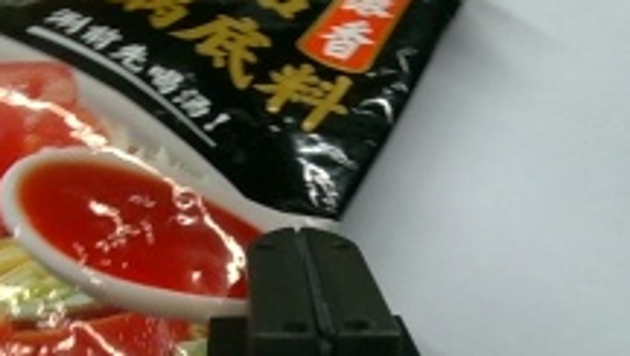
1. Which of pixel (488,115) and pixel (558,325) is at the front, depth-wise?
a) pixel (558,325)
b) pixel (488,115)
a
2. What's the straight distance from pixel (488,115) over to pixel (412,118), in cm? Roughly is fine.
2 centimeters
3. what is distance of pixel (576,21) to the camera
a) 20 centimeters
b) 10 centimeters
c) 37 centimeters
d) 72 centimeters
a
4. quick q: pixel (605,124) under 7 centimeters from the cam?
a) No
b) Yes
a
